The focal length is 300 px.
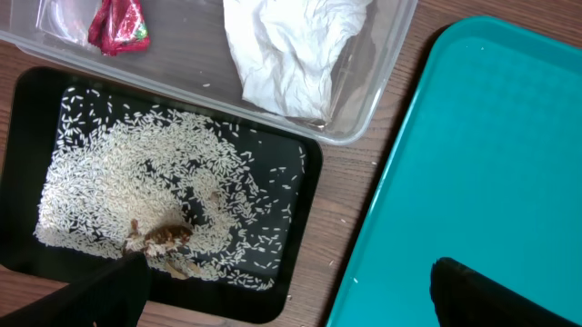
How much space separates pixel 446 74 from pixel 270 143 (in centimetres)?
18.9

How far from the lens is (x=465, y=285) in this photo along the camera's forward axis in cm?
7.8

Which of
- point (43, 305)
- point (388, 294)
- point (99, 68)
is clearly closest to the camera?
point (43, 305)

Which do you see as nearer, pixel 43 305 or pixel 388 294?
pixel 43 305

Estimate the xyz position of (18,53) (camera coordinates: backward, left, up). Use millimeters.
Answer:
(-279, 261, 106)

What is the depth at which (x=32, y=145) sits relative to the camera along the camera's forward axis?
288 mm

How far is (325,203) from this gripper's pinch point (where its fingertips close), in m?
0.217

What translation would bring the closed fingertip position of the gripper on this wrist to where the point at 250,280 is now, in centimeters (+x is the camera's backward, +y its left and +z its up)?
(-21.9, 4.3, -9.0)

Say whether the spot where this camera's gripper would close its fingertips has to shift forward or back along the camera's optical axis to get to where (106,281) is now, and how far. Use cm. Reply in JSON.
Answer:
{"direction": "back", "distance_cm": 2.2}

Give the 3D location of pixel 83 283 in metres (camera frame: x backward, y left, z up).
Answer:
(-0.069, 0.050, -0.028)

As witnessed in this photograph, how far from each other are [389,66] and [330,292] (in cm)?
24.3

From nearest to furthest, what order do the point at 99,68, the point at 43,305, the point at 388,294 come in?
1. the point at 43,305
2. the point at 99,68
3. the point at 388,294

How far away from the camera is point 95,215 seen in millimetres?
300

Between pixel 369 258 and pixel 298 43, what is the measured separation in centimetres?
22.8

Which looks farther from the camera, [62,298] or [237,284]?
[237,284]

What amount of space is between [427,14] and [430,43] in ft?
0.091

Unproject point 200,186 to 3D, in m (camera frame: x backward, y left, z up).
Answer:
(-0.300, 0.093, -0.023)

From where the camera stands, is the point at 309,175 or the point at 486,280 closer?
the point at 486,280

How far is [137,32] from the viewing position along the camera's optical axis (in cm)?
26.8

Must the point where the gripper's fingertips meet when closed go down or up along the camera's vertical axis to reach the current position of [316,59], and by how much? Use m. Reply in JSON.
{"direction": "up", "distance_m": 0.127}

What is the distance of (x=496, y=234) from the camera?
31.5 cm

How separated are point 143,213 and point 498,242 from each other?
0.377m

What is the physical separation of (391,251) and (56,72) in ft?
1.243

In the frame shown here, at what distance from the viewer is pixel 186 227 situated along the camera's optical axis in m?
0.304

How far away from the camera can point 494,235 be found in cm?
31.5

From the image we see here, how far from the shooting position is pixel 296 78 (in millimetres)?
272

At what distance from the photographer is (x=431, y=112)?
0.977 ft
